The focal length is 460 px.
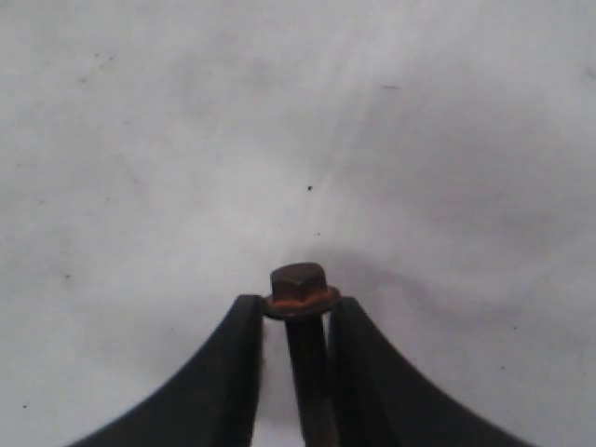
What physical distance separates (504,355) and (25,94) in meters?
0.172

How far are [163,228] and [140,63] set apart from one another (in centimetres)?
4.9

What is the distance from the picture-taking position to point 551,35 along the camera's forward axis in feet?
0.460

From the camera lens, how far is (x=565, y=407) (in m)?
0.163

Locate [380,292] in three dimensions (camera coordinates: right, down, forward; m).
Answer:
(0.027, 0.029, 0.150)

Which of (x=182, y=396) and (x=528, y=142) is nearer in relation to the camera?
(x=182, y=396)

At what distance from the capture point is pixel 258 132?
0.139m

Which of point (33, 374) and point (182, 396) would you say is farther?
point (33, 374)

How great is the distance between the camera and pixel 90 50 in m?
0.131

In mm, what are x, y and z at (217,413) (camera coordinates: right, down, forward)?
(-12, 31, 67)

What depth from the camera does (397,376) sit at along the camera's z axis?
3.16 inches

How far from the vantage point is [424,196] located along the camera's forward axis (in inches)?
5.74

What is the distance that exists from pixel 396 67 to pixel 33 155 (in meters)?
0.110

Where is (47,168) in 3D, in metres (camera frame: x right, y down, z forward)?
(-0.074, -0.010, 0.136)

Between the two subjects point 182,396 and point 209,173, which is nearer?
point 182,396

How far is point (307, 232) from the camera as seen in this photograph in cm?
14.5

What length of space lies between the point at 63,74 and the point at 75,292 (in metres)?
0.066

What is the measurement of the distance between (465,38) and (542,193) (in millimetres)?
55

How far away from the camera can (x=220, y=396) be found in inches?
2.83

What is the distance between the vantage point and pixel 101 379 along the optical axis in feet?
0.487

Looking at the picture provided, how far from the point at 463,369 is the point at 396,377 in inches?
3.57
